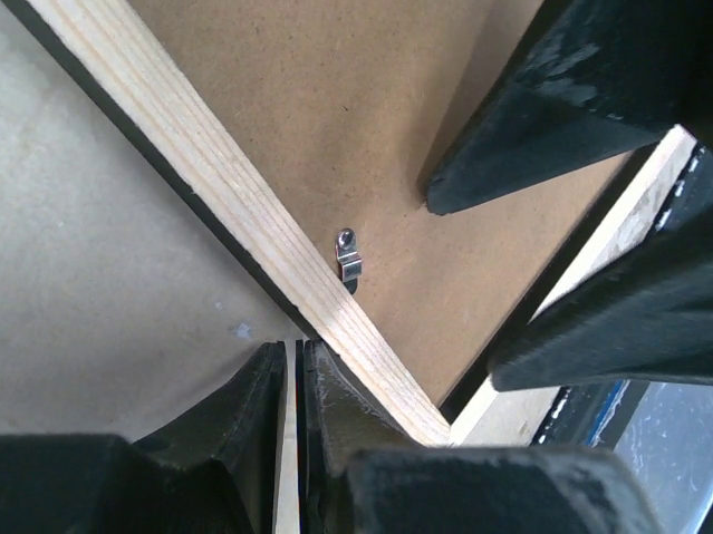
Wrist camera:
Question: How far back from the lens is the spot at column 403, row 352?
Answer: 17.9 cm

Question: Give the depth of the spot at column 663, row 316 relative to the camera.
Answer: 9.6 cm

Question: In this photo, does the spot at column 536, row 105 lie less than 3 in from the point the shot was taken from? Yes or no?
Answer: no

